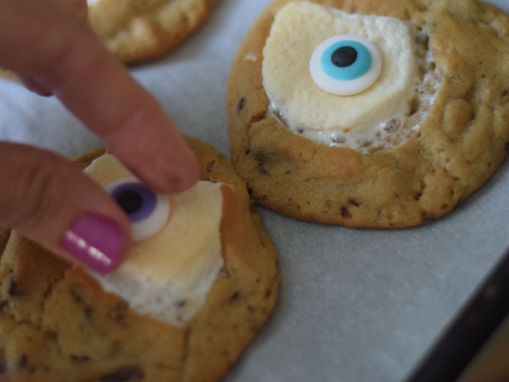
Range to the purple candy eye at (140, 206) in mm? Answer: 202
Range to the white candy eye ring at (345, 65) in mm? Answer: 226
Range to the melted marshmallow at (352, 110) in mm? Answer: 225
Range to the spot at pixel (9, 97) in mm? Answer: 275
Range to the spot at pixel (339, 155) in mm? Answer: 225
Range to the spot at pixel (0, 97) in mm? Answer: 276
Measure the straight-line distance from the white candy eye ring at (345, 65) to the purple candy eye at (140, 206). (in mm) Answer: 65
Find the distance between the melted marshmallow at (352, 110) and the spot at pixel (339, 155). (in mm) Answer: 12
